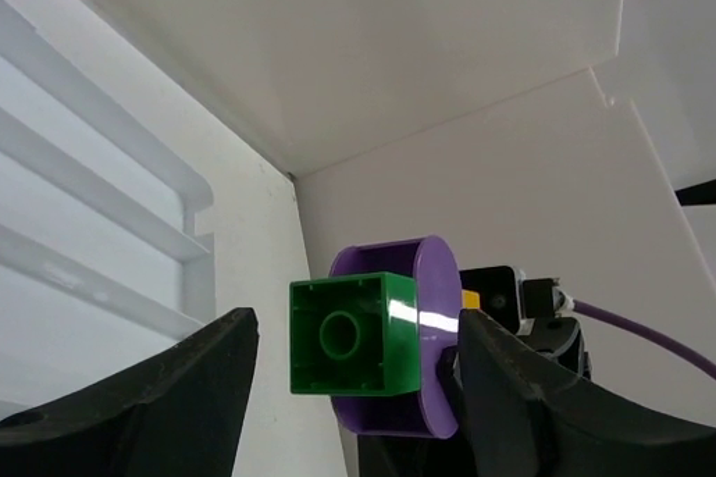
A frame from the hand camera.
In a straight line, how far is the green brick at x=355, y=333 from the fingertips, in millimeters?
roughly 5mm

